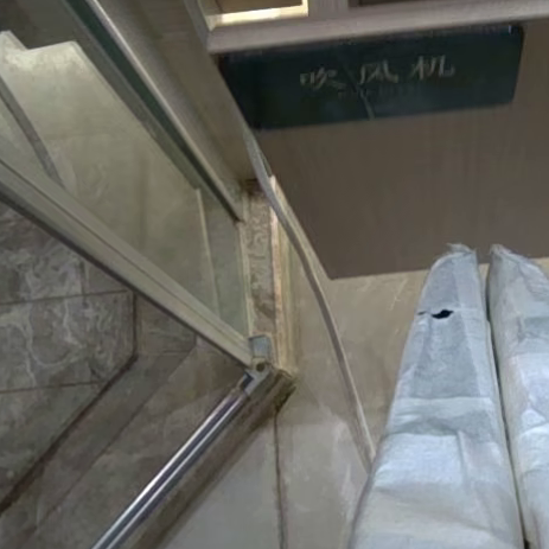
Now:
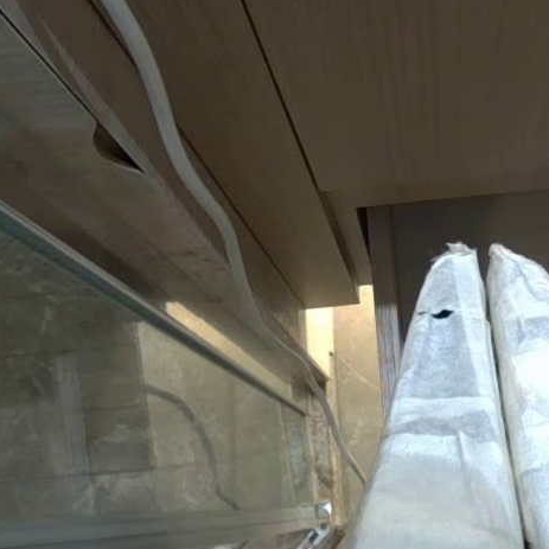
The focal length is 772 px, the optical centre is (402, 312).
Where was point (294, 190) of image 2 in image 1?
out of view
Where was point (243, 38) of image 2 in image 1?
out of view
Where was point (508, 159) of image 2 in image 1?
out of view
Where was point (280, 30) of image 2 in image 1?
out of view
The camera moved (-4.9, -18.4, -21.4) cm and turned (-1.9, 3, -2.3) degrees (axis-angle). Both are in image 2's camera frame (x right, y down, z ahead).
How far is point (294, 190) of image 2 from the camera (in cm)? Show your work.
Same point in image 1: out of view, so can't triangulate
Estimated depth ~ 42.0 cm
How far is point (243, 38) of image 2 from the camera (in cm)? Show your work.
Same point in image 1: out of view, so can't triangulate
Estimated depth ~ 27.7 cm
